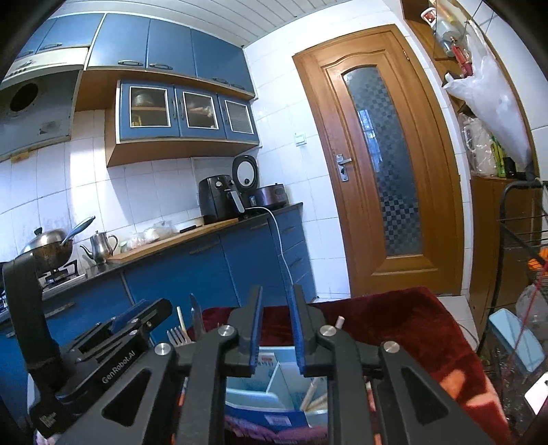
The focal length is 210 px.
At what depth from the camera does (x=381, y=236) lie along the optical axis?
124.4cm

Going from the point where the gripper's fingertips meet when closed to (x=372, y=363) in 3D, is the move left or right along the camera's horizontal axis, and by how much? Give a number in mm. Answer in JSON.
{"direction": "right", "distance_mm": 32}

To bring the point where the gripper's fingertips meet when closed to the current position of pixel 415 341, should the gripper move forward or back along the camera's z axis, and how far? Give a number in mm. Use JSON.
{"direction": "forward", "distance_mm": 117}

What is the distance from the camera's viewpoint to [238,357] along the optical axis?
0.067 metres

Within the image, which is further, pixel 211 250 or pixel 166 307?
pixel 211 250

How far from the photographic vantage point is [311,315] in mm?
88

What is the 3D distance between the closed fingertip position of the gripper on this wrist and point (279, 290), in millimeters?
1164

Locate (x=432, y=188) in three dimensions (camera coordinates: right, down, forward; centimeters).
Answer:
(95.0, -29.7, 98.2)

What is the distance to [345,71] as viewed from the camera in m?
1.016

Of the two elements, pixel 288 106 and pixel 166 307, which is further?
pixel 288 106

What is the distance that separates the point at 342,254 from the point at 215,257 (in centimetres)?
93.2

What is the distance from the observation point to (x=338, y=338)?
0.221ft

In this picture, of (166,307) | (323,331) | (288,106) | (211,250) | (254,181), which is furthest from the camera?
(254,181)

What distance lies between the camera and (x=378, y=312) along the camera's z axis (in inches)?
14.35

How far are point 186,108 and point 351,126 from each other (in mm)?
1033

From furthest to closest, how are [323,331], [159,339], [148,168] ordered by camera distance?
[148,168]
[159,339]
[323,331]

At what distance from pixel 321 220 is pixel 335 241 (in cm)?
17.7

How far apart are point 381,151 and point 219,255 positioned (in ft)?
3.625

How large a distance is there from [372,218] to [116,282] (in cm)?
138.2

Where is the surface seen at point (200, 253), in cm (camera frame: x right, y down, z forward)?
(-30.9, 6.6, 83.2)

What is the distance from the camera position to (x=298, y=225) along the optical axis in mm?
1511

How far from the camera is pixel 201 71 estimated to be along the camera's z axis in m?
0.990

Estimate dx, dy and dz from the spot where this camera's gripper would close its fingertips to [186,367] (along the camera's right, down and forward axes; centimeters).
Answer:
(-3.3, 1.0, -6.9)

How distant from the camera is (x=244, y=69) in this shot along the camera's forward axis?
1.335 metres

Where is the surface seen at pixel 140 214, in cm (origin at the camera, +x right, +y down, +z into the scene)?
(-79.4, -13.6, 106.2)

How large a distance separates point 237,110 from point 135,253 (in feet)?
4.220

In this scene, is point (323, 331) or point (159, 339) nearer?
point (323, 331)
